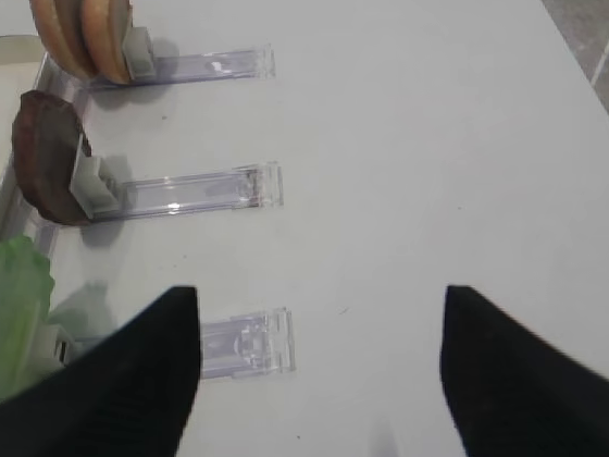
I need to know if the spot at (360, 188) is closer than 40 inches to the camera. (Y/N)
Answer:
Y.
What's the distance from my viewpoint to the spot at (240, 442) in inches? Tell me briefly.
Answer:
Maybe 12.0 inches.
At what distance from the camera does the lettuce at (9, 315) appear in inches? Tell me briefly.
Answer:
Roughly 11.2 inches.
Find the distance between the lettuce at (9, 315) and the spot at (240, 442). Measure in inches. Tell me briefly.
Answer:
Around 5.5 inches.
I'm trying to tell which is farther from the camera, the spot at (598, 332) or the spot at (576, 379). Answer in a sentence.
Answer:
My answer is the spot at (598, 332).
What's the depth of the spot at (494, 145) in this frame in inches? Answer in a sentence.
Answer:
The spot at (494, 145) sits about 16.3 inches away.
